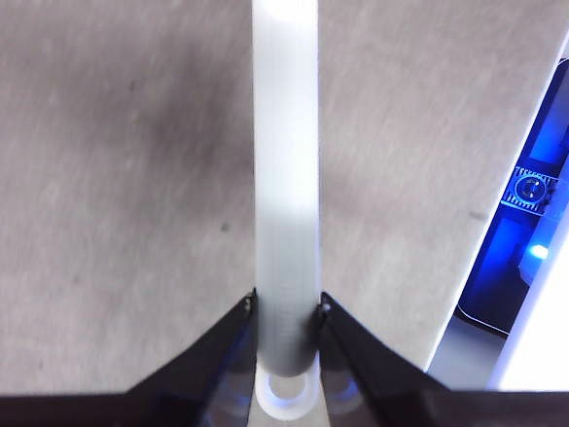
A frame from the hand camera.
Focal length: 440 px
[request] What depth does the camera see the point at (125, 192) at? A rough figure will do.
[reply] 321 mm
[request] depth of the point at (264, 393)
A rough figure will do.
[reply] 124 mm
[request] Is the point at (360, 90) at a shallower depth than the point at (78, 26)? Answer yes or no.
[reply] yes
[request] quick q: the point at (312, 290) under 50 mm from the cam? Answer yes or no.
[reply] no
[request] depth from camera for the point at (17, 293)
A rough figure will do.
[reply] 347 mm
[request] Depth of the point at (336, 347) from the viewer? A rough figure will do.
[reply] 100 mm
